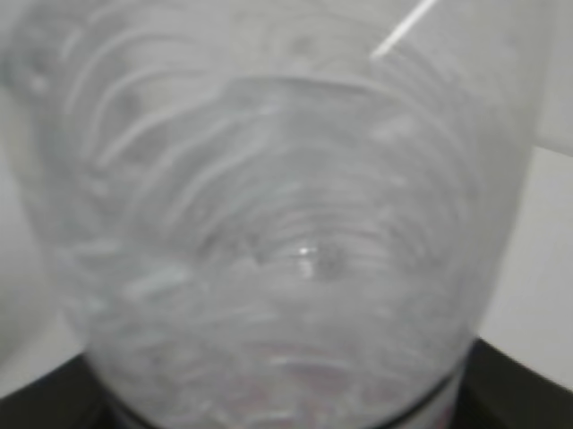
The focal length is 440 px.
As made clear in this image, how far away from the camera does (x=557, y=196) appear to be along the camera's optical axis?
0.441 metres

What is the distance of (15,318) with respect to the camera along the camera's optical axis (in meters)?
0.267

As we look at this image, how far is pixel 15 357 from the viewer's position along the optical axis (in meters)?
0.250

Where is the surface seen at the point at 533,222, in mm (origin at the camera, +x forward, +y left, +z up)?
(407, -225, -22)

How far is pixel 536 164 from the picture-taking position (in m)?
0.474

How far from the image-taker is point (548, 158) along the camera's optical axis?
0.487 m

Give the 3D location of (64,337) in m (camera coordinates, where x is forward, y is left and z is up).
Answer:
(0.263, 0.133, -0.083)

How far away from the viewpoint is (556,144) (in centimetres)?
47.6

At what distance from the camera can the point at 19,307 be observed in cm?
27.2

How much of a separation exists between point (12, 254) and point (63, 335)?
78 millimetres

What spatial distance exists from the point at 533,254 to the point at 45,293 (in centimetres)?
37.5

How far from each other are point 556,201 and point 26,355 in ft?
1.507

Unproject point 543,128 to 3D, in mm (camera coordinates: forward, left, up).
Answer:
(469, -269, 75)

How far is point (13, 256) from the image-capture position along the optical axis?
0.984ft

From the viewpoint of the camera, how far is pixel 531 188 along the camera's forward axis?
444mm
